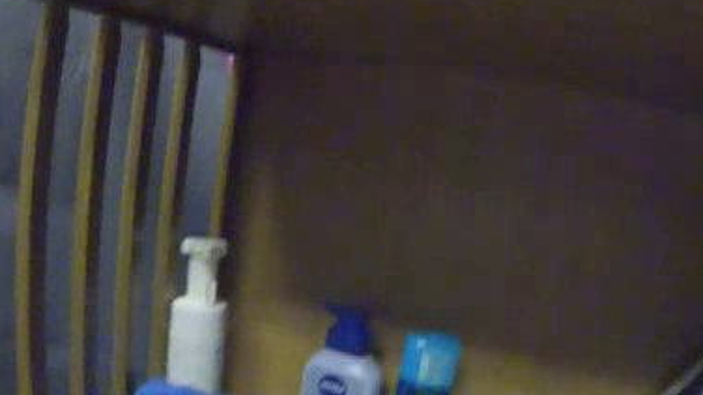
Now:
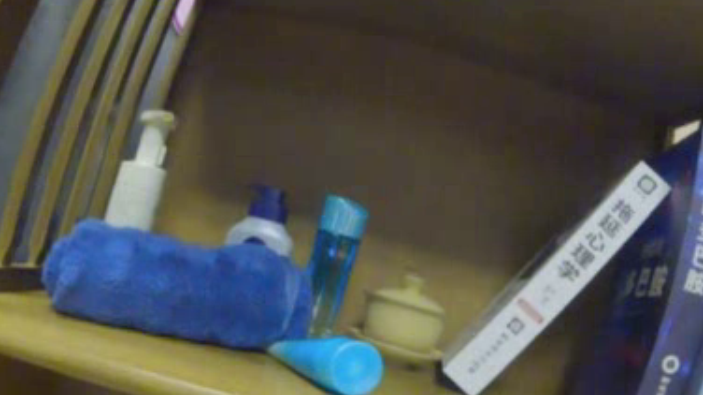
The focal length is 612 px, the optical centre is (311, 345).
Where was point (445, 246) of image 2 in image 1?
[578, 357]
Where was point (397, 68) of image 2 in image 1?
[502, 112]
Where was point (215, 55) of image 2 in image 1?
[278, 119]
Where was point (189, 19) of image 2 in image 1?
[228, 86]
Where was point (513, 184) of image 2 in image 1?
[671, 266]
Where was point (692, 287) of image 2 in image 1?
out of view
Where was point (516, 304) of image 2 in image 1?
out of view
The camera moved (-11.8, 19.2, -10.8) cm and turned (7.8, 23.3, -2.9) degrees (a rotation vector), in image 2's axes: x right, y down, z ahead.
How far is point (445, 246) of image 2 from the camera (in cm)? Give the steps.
Same point in image 1: (578, 357)
Lens distortion: too large to triangulate
Depth by eye ~ 59.4 cm
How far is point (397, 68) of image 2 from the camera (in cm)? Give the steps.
Same point in image 1: (502, 112)
Lens distortion: too large to triangulate
Depth by eye ~ 57.0 cm
